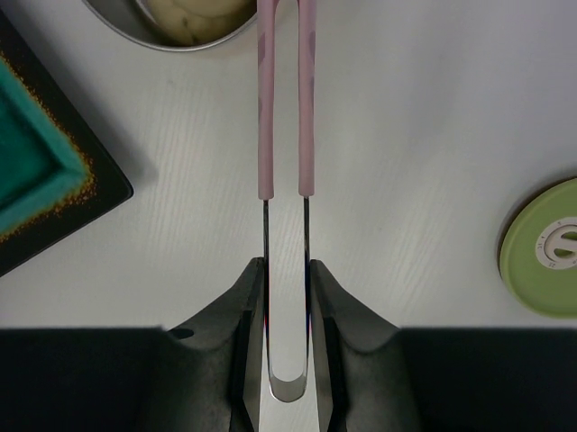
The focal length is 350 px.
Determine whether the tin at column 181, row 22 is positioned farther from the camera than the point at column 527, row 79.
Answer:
no
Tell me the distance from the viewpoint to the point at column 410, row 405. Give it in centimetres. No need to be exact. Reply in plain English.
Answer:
The distance between the lens and the point at column 410, row 405 is 3 centimetres.
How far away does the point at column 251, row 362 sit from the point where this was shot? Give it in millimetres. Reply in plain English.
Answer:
From the lens, the point at column 251, row 362 is about 64 millimetres away.
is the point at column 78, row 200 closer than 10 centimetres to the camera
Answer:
no
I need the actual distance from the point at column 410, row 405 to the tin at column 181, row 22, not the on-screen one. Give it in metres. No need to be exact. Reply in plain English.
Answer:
A string stretched from the point at column 410, row 405 to the tin at column 181, row 22 would measure 0.22 metres.
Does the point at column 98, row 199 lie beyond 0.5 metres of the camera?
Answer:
no
